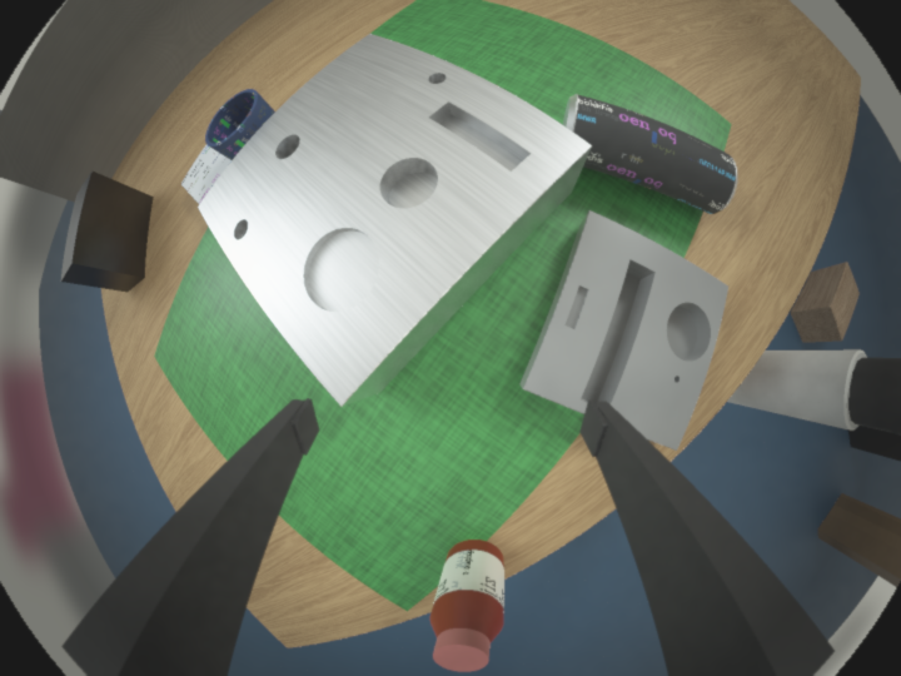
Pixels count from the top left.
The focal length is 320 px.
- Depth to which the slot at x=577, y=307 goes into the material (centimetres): 0.4 cm
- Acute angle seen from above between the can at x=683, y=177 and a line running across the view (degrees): 14 deg
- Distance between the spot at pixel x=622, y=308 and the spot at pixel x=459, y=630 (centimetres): 22.3 cm
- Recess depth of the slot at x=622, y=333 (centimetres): 2.4 cm
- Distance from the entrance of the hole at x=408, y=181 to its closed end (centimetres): 1.7 cm
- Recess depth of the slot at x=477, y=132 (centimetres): 1.3 cm
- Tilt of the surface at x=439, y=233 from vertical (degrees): 90 deg
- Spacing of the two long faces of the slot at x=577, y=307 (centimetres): 0.7 cm
